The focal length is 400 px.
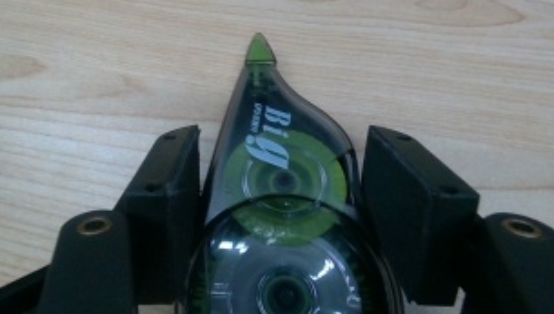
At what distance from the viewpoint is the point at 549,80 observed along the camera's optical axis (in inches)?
5.42

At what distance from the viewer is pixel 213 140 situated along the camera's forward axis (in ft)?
0.388

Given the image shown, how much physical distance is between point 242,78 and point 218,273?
4.8cm

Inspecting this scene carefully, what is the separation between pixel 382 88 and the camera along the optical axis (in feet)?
0.434

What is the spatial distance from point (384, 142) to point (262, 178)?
2.8 centimetres

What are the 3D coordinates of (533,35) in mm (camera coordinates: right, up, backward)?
(91, 44, -147)

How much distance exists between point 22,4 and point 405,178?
15.2 cm

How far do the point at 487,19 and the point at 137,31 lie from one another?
12.9 cm

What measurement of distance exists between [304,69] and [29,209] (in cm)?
9.4

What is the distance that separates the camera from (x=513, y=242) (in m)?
0.065

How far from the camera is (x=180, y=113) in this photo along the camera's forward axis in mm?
123

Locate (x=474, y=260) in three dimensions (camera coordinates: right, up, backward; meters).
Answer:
(0.032, -0.017, -0.069)

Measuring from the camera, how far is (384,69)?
0.136 meters

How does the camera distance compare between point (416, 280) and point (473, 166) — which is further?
point (473, 166)

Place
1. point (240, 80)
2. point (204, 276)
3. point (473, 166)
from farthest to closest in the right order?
point (473, 166) > point (240, 80) > point (204, 276)

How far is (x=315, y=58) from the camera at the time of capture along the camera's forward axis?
136mm

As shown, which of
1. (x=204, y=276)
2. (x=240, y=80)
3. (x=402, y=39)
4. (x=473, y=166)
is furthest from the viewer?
(x=402, y=39)

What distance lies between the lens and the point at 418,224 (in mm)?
74

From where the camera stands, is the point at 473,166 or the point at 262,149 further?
the point at 473,166

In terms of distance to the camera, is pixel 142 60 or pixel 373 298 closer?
pixel 373 298

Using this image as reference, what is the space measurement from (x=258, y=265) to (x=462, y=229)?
0.036 meters

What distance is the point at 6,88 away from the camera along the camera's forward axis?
0.404 feet

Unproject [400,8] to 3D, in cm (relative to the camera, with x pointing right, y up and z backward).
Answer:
(4.6, 5.6, -15.0)
